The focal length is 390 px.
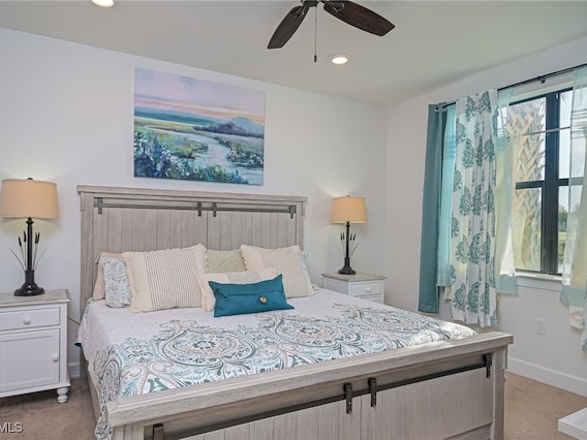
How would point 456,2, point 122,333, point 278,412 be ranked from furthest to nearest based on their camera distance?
point 456,2 > point 122,333 > point 278,412

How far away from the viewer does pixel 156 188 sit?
3.41 m

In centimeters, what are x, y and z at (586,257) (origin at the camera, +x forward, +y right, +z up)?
(294, 214, -28)

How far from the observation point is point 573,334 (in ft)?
10.1

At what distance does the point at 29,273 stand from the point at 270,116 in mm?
2500

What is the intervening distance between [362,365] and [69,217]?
2549 mm

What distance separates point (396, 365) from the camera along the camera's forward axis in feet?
6.01

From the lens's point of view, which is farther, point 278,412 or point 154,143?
point 154,143

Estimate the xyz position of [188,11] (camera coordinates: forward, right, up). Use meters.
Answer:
(2.62, -0.70, 1.39)

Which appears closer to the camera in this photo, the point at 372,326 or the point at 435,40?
the point at 372,326

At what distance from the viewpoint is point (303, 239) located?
4.16m

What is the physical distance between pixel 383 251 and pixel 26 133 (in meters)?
3.77

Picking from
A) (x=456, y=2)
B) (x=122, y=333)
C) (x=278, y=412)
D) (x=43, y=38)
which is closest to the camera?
(x=278, y=412)

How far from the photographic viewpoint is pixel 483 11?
104 inches

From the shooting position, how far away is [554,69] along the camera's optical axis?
322 centimetres

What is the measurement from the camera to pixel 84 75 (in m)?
3.13

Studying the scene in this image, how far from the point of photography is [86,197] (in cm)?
309

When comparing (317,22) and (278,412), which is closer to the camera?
(278,412)

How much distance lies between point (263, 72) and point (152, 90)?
101 centimetres

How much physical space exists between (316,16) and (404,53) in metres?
0.98

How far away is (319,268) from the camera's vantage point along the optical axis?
4303 mm

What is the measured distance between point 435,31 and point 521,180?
157cm

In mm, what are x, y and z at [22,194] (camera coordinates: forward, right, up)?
(2607, -1832, 171)
